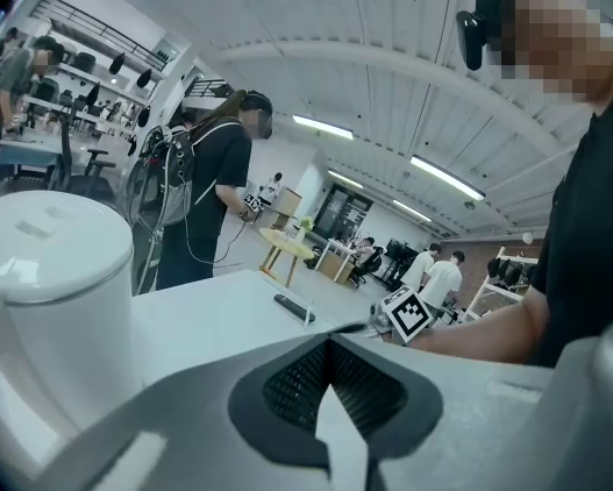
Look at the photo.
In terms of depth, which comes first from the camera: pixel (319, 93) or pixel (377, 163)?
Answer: pixel (319, 93)
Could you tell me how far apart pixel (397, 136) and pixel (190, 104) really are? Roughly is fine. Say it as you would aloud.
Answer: six hundred eighty-five centimetres
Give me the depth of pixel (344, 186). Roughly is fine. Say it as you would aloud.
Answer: four hundred sixty-four centimetres
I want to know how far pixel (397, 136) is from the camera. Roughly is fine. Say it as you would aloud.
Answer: two hundred thirty-seven centimetres
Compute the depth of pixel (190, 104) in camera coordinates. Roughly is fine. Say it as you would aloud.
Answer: four hundred sixty-eight centimetres
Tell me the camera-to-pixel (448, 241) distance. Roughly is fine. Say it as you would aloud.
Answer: four hundred five centimetres
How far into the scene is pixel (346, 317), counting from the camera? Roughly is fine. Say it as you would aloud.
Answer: two hundred thirty-nine centimetres
